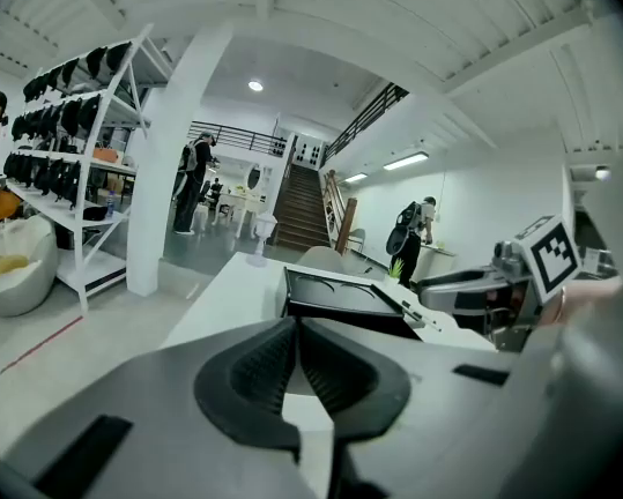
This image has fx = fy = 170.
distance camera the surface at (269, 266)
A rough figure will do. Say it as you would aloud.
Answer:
two feet
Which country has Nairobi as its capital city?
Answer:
Nairobi is the capital city of Kenya.
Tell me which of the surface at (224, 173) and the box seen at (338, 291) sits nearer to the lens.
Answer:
the box seen at (338, 291)
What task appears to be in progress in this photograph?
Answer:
A gripper appears to be positioned over a table near a black tray-like object, although the exact task is unclear.
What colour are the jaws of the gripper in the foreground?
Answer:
The jaws of the gripper are black.
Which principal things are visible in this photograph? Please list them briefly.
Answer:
Gripper jaws, a table, a black tray-like object, shelves, a staircase, two people and a square marker.
